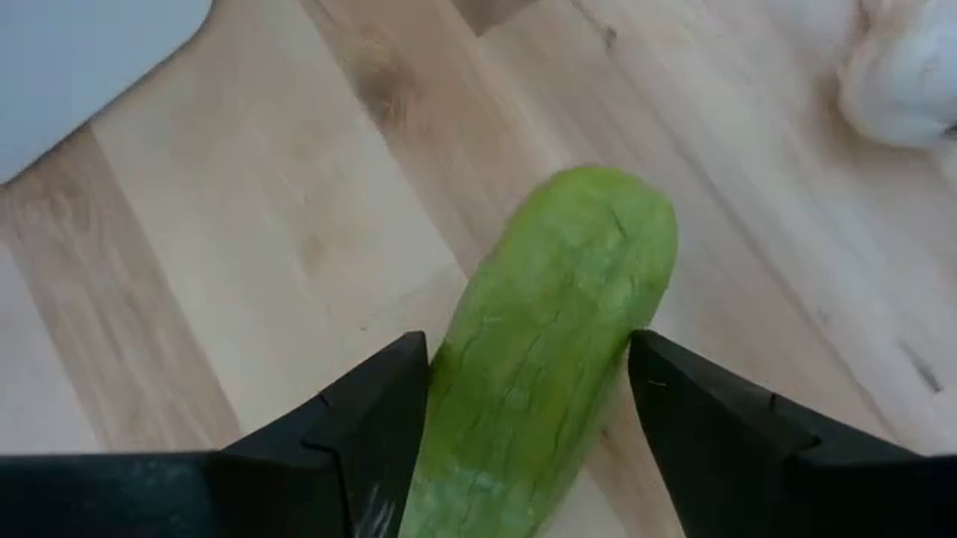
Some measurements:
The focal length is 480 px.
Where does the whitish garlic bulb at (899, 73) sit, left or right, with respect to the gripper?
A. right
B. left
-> A. right
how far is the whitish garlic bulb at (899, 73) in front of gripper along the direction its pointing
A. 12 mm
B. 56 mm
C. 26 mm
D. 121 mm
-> C. 26 mm
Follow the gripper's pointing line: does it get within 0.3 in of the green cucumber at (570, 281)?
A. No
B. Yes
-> A. No
